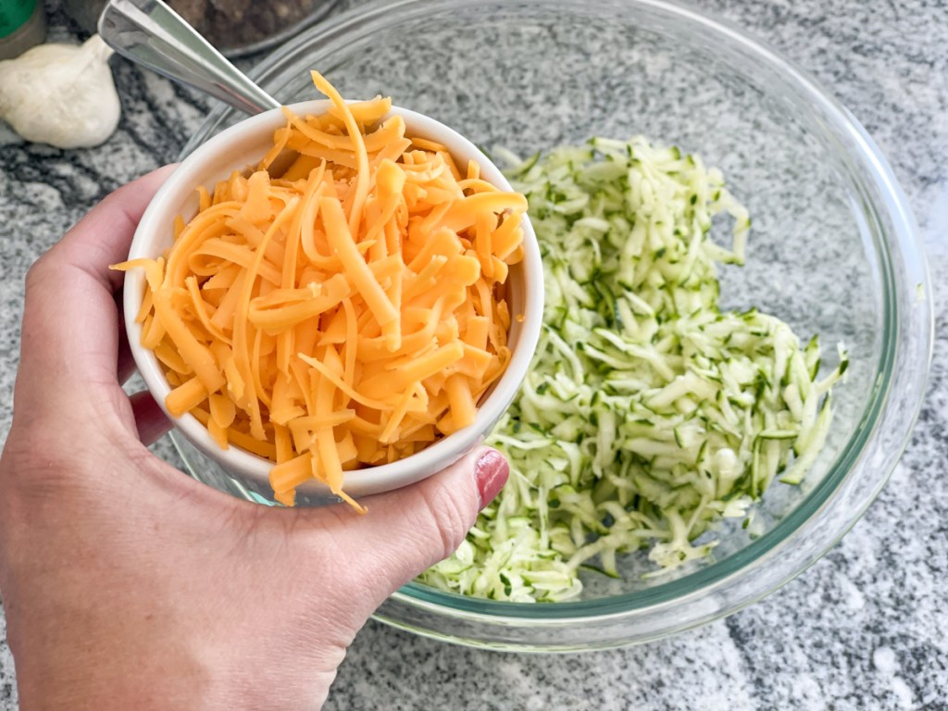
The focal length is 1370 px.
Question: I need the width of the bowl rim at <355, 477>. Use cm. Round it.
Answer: about 9 cm

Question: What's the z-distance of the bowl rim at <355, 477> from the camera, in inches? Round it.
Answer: about 11 in

